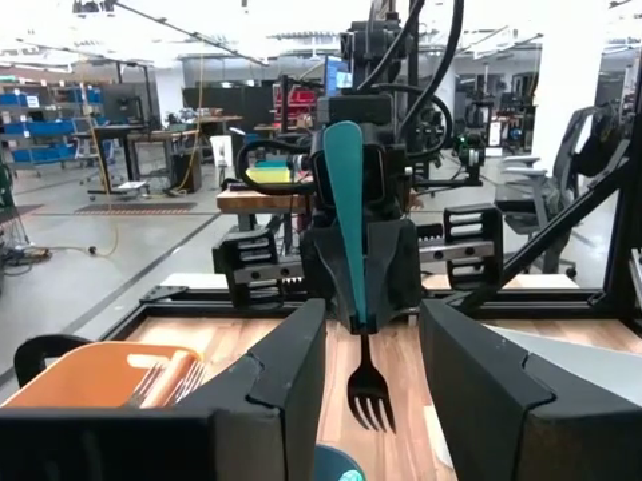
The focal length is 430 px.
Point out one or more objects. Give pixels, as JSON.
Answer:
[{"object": "teal handle", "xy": [345, 201]}]

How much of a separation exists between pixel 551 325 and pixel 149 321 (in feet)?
1.991

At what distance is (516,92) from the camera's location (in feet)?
15.350

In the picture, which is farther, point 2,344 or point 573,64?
point 573,64

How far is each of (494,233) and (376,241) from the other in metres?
0.082

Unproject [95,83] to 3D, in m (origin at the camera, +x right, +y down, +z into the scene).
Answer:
(-2.608, -1.822, 5.108)

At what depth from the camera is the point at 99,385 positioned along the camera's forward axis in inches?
17.94

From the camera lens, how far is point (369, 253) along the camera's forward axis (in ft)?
0.847

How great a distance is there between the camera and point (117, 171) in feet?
18.617

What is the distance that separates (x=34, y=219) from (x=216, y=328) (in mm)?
5133

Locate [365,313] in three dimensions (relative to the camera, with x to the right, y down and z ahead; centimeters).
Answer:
(2.3, 3.7, 21.8)

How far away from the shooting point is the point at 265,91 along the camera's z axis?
202.40 inches

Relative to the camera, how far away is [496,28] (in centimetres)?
468.8

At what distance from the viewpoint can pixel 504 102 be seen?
15.539ft

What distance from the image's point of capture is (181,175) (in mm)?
5665

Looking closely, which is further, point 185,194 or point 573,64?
point 185,194

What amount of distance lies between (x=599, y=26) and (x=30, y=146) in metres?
6.579

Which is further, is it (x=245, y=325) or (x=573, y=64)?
(x=573, y=64)
